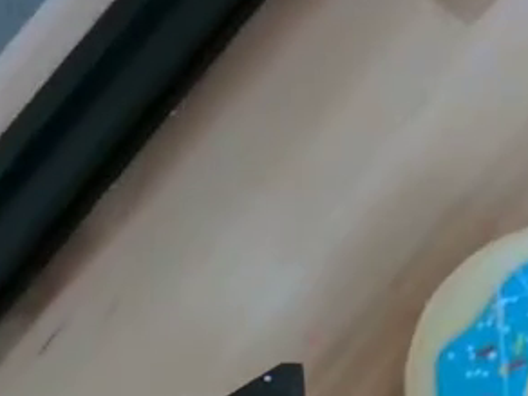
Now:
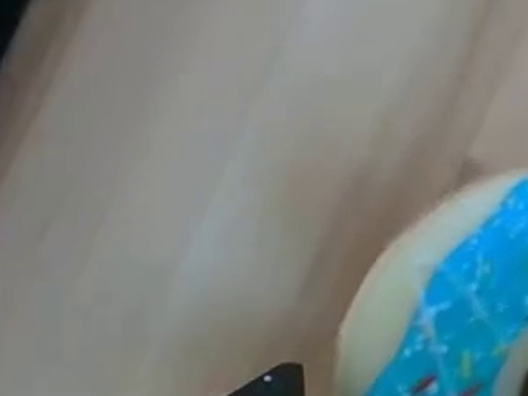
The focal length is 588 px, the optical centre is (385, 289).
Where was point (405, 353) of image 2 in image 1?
[479, 325]
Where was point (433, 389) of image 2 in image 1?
[492, 356]
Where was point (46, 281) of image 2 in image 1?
[209, 221]
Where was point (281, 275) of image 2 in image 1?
[383, 258]
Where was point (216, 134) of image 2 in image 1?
[361, 144]
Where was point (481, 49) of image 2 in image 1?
out of view
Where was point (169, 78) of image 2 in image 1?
[336, 96]
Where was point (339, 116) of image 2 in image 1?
[453, 152]
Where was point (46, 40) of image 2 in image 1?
[254, 48]
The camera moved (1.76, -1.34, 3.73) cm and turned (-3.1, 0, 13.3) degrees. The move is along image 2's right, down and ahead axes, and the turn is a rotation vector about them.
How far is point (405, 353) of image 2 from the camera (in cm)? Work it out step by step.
Same point in image 1: (479, 325)
Lens distortion: small
Without the rotation = (479, 325) rotated by (3.1, 0, -13.3) degrees = (481, 271)
Parallax in y = 271 − 353 = -82 px
Pixels from centre = 271 − 289 = -18 px
Depth = (focal length × move down − pixels from centre × move ahead) ÷ parallax = (588 × (-1.34) − (-18) × 3.73) ÷ (-82) = (-787.92 − (-67.14)) ÷ (-82) = -720.78 ÷ (-82) = 8.8 cm
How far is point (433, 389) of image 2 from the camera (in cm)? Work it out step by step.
Same point in image 1: (492, 356)
Lens distortion: small
Without the rotation = (492, 356) rotated by (3.1, 0, -13.3) degrees = (500, 298)
Parallax in y = 298 − 389 = -91 px
Pixels from centre = 298 − 289 = 9 px
Depth = (focal length × move down − pixels from centre × move ahead) ÷ parallax = (588 × (-1.34) − 9 × 3.73) ÷ (-91) = (-787.92 − 33.57) ÷ (-91) = -821.49 ÷ (-91) = 9.0 cm
